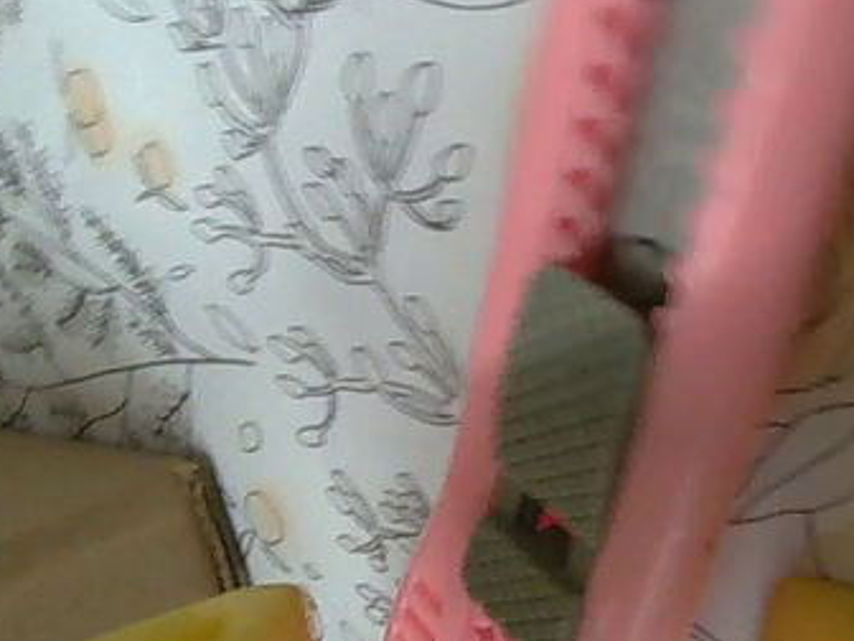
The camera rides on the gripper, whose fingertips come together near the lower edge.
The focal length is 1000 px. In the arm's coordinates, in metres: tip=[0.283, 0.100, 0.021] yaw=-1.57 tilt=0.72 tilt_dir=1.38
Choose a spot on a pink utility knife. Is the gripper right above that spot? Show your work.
Pink utility knife: pixel (837, 21)
Spot straight below the gripper: (551, 629)
Error right in the picture ≈ 0.023 m
Error up in the picture ≈ 0.057 m
Picture right, in the arm's axes = (cos(yaw), sin(yaw)) = (cos(-1.57), sin(-1.57)) = (0.001, -1.000)
Picture up, in the arm's axes = (-sin(yaw), cos(yaw)) = (1.000, 0.001)
Move = error right × picture right + error up × picture up = 0.023 × (0.001, -1.000) + 0.057 × (1.000, 0.001) = (0.057, -0.023) m
Target = tip + move = (0.283, 0.100) + (0.057, -0.023) = (0.340, 0.077) m
Distance to move = √(0.057² + (-0.023)²) = 0.061 m
Lined up (within 0.02 m)? 0.061 ≥ 0.02, so no
